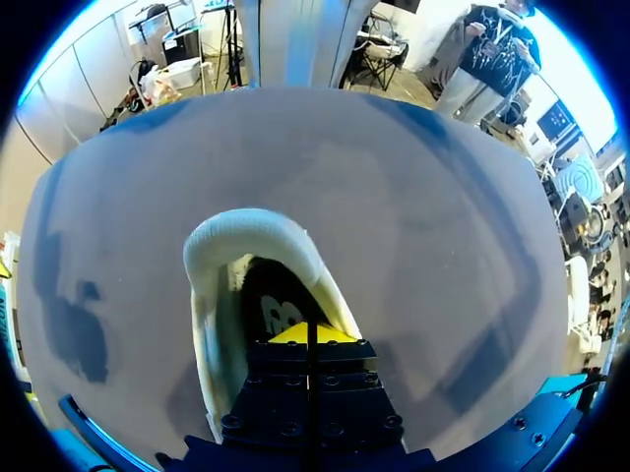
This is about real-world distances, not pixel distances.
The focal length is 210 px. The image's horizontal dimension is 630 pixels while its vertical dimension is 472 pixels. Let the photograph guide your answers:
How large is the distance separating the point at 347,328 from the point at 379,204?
5.80 inches

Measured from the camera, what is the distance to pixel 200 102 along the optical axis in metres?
0.234

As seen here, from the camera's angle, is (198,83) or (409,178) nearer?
(409,178)

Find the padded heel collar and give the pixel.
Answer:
(247, 231)

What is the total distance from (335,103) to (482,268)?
309mm

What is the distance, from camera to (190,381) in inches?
5.15

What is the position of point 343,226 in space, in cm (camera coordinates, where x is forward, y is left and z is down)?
(19.5, -2.8, -1.3)

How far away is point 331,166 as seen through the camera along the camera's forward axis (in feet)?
0.710

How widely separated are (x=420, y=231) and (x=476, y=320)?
135 mm

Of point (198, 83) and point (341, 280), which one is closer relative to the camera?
point (341, 280)

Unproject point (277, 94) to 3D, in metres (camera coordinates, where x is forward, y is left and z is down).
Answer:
(0.252, 0.054, -0.218)

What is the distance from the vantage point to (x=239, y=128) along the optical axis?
0.222m

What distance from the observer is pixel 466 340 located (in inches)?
6.72

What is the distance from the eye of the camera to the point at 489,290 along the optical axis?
0.637 feet

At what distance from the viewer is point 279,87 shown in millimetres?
259

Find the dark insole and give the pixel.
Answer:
(278, 313)

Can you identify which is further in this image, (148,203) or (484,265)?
(484,265)

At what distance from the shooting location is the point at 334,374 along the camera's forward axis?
71mm

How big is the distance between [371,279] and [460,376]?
170mm
